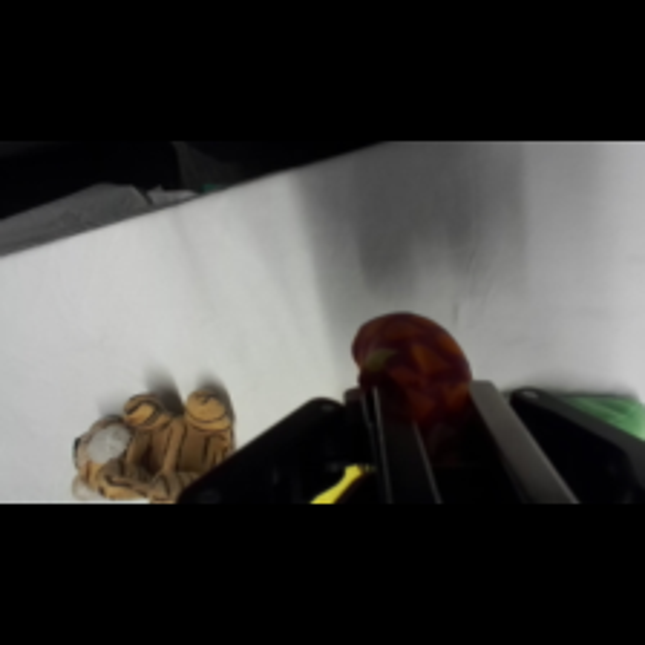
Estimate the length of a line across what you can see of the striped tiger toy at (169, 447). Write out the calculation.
Real size ≈ 12.0 cm
Edges: (76, 447), (231, 447)
Apparent size = 231 − 76 = 155 px
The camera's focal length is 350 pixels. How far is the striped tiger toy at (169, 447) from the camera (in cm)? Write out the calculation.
Depth = focal length × real size ÷ apparent size = 350 × 12.0 ÷ 155 = 27.1 cm
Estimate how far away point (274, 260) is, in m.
0.250
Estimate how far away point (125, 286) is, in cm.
27.6
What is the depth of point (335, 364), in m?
0.267
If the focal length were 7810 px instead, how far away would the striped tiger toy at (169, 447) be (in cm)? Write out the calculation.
Depth = focal length × real size ÷ apparent size = 7810 × 12.0 ÷ 155 = 604.6 cm
